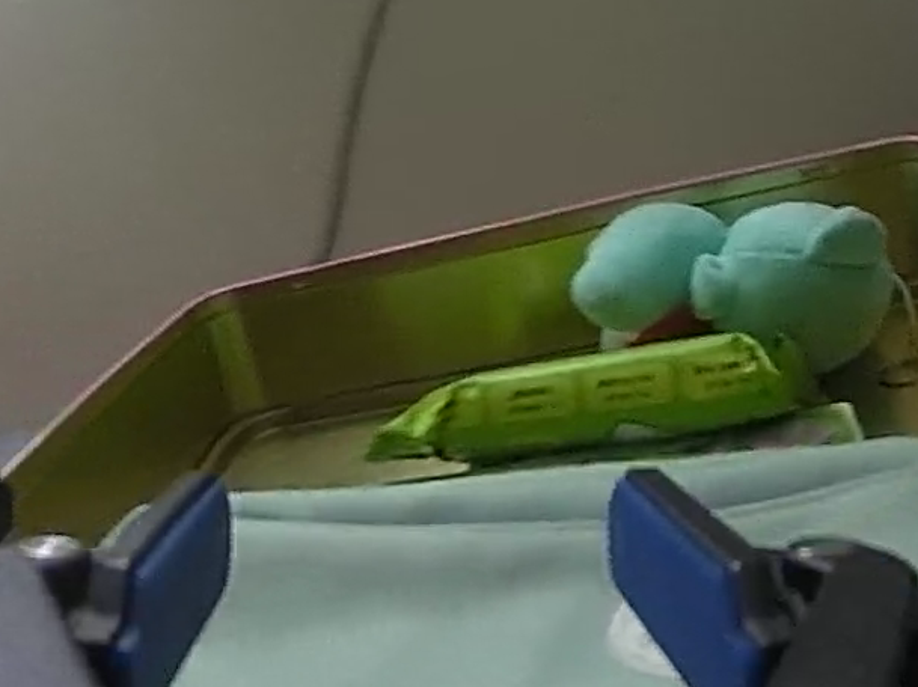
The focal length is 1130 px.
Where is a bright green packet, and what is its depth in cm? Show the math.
Position in the image: (694, 384)
Edge pixels: (375, 436), (784, 371)
Size in the image = sqrt((784 - 375)**2 + (436 - 371)**2) = 414 px
Real size ~ 11.8 cm
Distance from the camera = focal length * real size / size in the image = 1130 * 11.8 / 414 = 32.2 cm
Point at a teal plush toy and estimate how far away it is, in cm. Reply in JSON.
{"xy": [802, 268], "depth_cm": 33.2}
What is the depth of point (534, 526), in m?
0.250
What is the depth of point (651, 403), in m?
0.302
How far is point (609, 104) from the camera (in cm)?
60.1
